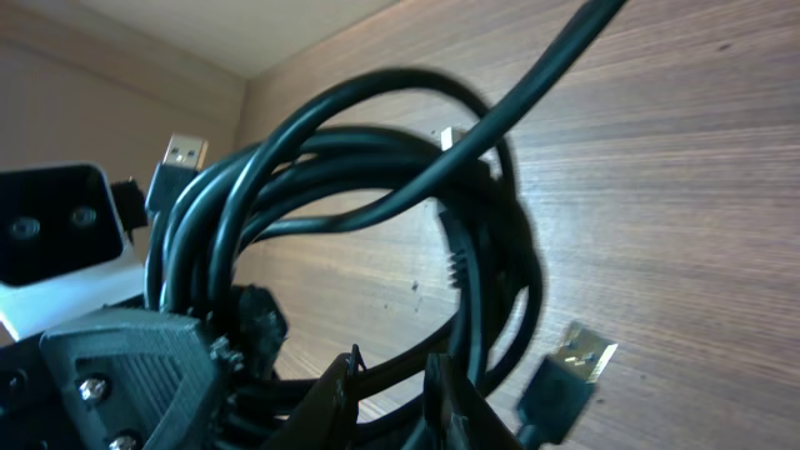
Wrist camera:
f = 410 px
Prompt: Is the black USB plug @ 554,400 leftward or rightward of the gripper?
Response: right

